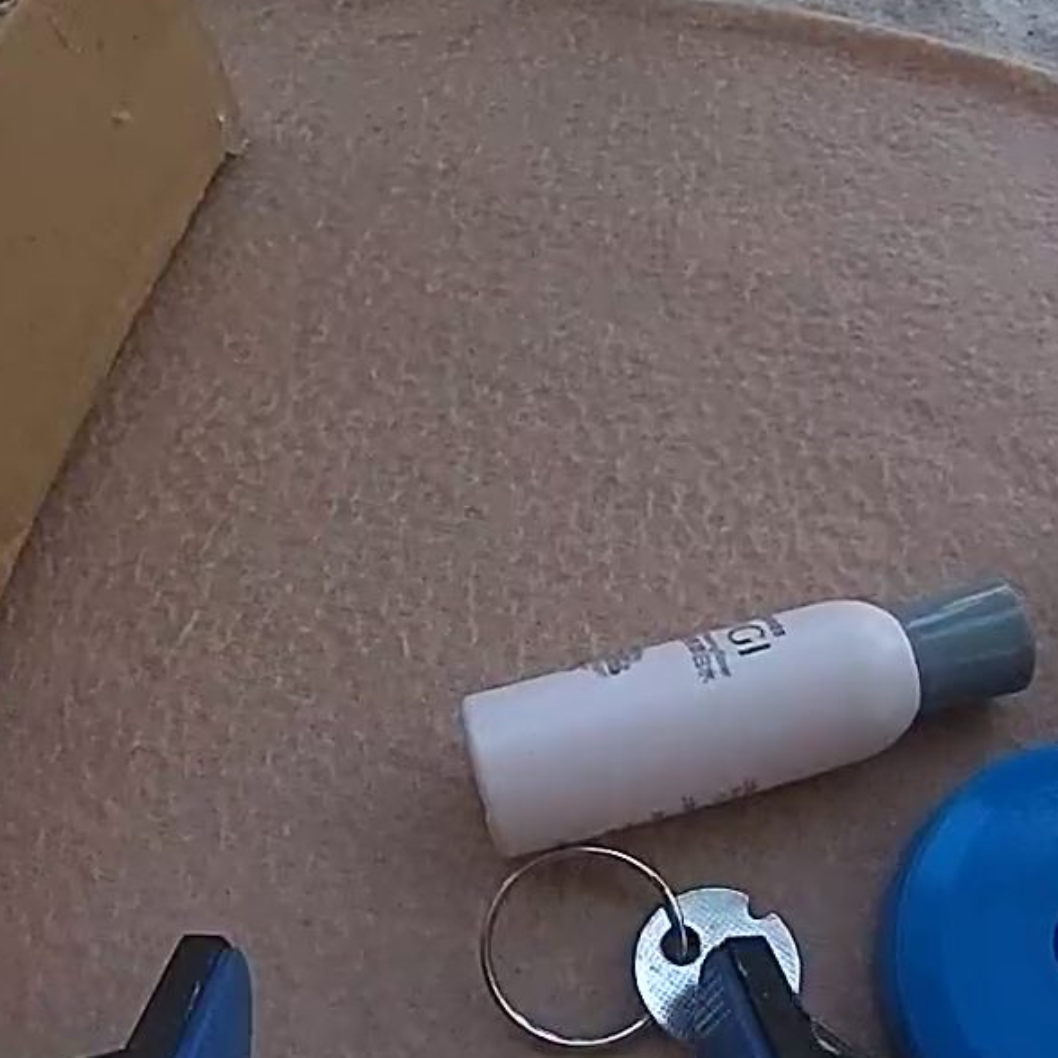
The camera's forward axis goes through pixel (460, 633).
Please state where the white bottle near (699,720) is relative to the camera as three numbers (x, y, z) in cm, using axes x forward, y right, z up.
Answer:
(12.4, 2.6, -0.5)
